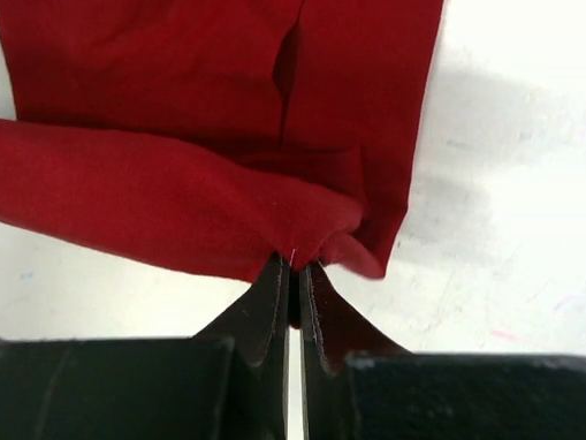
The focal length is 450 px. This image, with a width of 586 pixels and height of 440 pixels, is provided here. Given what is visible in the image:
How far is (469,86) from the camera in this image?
8.79 inches

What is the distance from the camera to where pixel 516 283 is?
0.251 meters

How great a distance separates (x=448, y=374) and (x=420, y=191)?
227mm

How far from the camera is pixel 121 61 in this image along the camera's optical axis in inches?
10.59

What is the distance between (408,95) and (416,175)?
4.4cm

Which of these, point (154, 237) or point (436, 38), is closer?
point (154, 237)

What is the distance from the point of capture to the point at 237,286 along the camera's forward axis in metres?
0.313

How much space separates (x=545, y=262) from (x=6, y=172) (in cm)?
27.7

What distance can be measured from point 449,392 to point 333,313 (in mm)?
62

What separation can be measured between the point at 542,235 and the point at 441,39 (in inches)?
4.54

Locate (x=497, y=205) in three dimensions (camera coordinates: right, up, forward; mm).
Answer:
(109, 8, 239)

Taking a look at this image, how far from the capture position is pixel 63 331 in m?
0.390

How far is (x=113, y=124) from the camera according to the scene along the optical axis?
289 millimetres

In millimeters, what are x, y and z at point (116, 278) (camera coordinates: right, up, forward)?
(-134, -44, 346)

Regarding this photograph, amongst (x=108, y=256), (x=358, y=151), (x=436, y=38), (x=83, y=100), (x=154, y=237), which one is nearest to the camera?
(x=154, y=237)

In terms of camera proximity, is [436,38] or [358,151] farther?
[358,151]

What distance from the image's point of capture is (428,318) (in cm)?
27.6

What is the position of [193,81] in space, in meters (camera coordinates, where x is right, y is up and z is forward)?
(-0.058, 0.081, 0.262)

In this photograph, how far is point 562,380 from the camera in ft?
0.105

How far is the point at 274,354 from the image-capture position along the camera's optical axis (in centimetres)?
7.3

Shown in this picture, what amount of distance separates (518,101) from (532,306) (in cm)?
11.5

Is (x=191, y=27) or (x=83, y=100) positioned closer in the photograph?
(x=191, y=27)

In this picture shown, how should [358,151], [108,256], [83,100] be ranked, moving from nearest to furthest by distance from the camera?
1. [358,151]
2. [83,100]
3. [108,256]
